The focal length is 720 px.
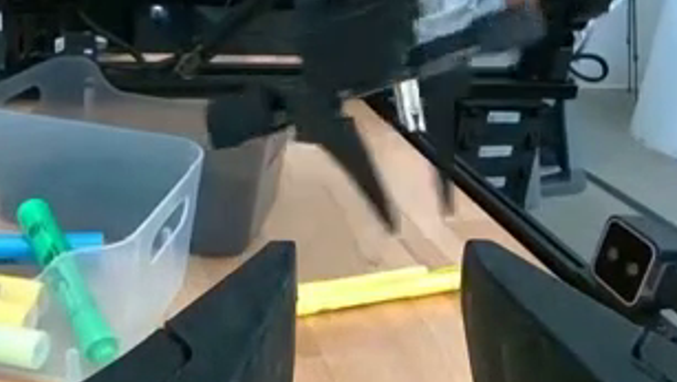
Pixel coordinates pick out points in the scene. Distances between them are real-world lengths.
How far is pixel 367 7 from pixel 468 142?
1.897ft

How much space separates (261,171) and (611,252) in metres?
0.23

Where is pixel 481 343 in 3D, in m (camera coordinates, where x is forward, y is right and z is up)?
(0.101, 0.020, -0.021)

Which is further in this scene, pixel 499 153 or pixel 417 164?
pixel 499 153

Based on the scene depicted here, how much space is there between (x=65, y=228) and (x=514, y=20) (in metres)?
0.31

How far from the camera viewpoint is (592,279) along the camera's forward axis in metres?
0.48

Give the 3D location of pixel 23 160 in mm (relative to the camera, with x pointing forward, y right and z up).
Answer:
(449, -201, 20)

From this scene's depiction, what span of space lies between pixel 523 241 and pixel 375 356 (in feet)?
0.66

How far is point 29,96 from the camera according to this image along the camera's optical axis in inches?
21.04

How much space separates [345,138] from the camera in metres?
0.39

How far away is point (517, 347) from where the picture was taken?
90 mm

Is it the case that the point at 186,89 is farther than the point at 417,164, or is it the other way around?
the point at 186,89

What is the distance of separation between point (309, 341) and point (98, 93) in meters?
0.29

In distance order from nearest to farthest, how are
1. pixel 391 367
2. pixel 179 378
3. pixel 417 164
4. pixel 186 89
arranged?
pixel 179 378
pixel 391 367
pixel 417 164
pixel 186 89

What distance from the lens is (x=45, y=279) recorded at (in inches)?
12.52

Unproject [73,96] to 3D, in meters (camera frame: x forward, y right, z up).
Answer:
(0.564, -0.213, 0.077)

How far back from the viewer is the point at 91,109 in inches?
22.58

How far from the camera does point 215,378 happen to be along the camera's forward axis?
6.4cm

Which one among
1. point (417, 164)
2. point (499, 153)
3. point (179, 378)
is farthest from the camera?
point (499, 153)

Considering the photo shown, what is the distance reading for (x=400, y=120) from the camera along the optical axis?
2.464 ft

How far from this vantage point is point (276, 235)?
0.51 meters

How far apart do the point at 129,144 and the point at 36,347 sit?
0.14 meters
